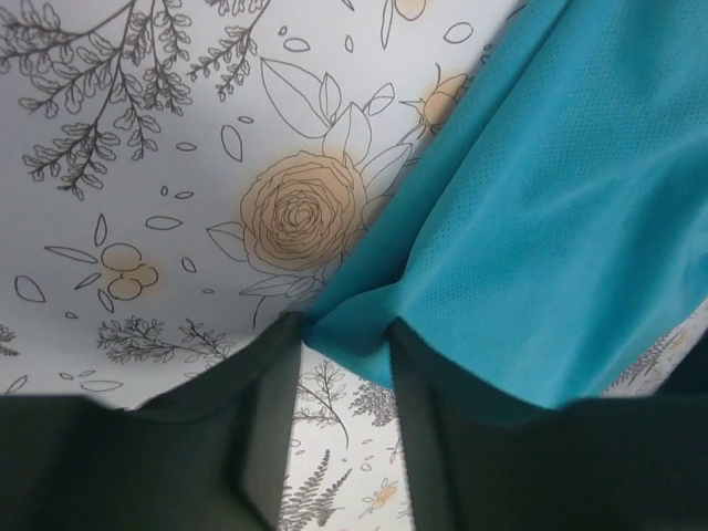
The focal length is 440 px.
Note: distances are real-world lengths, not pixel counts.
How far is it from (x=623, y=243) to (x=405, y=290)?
120 mm

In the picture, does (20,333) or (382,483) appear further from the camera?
(382,483)

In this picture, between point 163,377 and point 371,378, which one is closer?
point 163,377

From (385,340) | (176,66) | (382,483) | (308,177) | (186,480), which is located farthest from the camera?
(382,483)

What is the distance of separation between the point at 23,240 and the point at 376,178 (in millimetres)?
94

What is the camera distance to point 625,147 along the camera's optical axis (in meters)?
0.156

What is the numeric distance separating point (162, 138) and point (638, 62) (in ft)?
0.495

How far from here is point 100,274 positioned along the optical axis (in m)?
0.113

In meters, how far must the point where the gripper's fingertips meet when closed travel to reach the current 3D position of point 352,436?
0.084

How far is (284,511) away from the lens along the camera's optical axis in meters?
0.217

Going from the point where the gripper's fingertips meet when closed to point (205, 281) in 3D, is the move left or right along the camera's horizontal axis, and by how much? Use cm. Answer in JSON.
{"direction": "left", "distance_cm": 4.0}

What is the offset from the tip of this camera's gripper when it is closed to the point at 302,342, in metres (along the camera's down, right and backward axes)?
(0.008, -0.014, -0.005)

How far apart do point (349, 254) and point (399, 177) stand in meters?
0.030

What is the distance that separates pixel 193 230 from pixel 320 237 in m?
0.039

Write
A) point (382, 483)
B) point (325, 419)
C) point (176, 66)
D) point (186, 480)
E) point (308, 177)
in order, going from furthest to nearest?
point (382, 483) > point (325, 419) > point (308, 177) > point (176, 66) > point (186, 480)

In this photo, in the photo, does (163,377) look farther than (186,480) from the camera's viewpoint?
Yes

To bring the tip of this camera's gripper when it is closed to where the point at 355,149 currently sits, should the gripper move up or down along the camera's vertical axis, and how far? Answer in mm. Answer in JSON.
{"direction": "up", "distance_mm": 53}

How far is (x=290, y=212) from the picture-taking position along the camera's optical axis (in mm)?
128

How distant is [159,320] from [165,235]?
2.8cm

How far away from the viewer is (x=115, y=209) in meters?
0.106

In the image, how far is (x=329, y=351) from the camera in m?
0.155

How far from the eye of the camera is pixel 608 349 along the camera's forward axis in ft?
0.735

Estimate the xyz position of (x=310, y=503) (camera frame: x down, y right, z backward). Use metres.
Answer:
(0.122, -0.018, -0.224)

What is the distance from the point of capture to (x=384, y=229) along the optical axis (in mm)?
142

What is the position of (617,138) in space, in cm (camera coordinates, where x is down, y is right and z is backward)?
(-4.7, 9.8, -15.4)

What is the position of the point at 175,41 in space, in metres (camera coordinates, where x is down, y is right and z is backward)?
(-0.050, -0.037, -0.093)

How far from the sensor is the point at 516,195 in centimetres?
15.2
